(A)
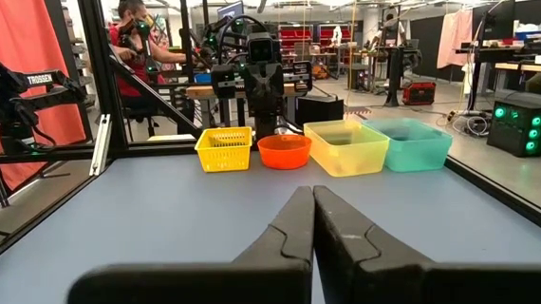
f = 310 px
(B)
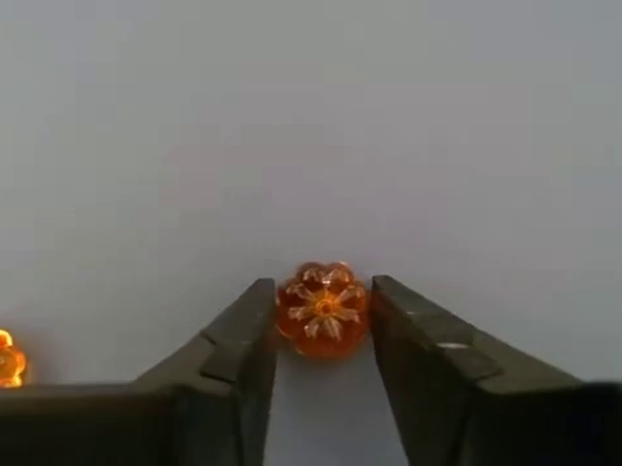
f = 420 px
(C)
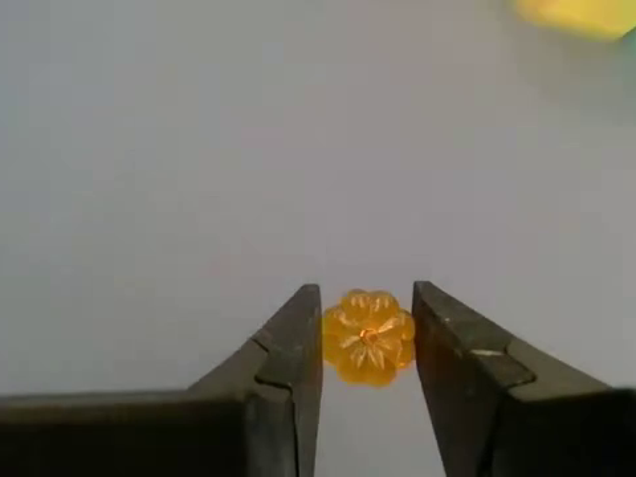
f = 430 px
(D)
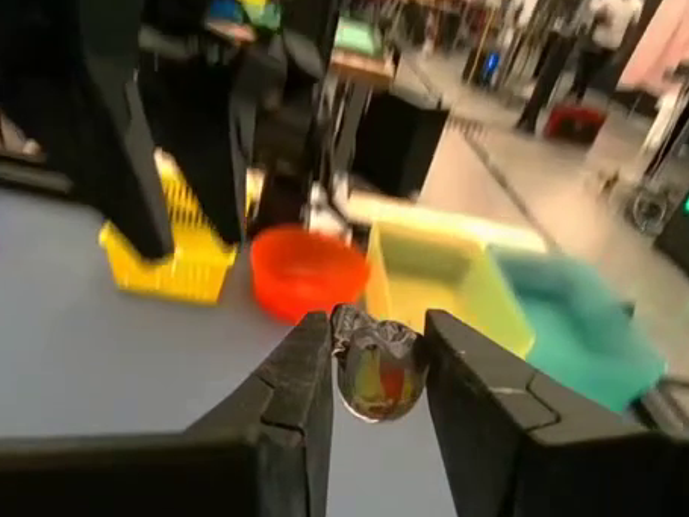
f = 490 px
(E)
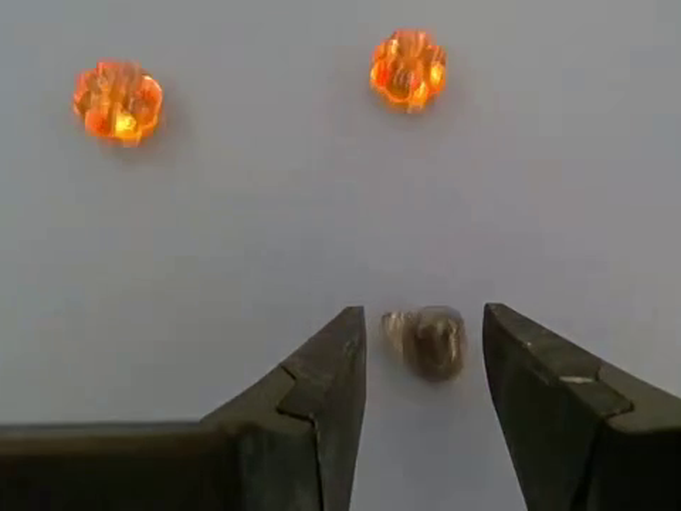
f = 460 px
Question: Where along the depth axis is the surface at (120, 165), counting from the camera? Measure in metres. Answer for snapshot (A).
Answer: ~0.71m

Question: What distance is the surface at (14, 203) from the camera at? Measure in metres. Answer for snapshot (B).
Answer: ~0.11m

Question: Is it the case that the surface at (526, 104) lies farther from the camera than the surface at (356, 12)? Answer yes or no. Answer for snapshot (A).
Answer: no

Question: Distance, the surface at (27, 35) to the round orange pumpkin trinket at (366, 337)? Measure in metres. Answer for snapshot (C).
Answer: ~0.19m

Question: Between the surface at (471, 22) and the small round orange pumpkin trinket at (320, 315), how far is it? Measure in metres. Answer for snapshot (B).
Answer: ~0.09m

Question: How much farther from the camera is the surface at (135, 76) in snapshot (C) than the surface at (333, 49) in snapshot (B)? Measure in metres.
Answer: 0.07m

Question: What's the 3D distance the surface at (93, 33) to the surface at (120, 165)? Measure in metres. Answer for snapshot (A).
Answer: ~0.29m

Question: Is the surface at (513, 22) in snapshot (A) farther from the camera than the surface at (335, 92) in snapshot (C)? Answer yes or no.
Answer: yes

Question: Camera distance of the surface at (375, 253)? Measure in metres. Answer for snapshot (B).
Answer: ~0.11m

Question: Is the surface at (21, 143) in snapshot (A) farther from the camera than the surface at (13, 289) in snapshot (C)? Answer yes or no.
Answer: yes

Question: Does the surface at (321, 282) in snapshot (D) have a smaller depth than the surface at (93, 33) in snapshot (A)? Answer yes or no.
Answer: yes

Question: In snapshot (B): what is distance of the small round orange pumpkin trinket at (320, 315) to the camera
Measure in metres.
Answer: ~0.09m

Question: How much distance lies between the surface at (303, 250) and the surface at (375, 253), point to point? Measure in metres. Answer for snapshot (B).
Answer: ~0.02m

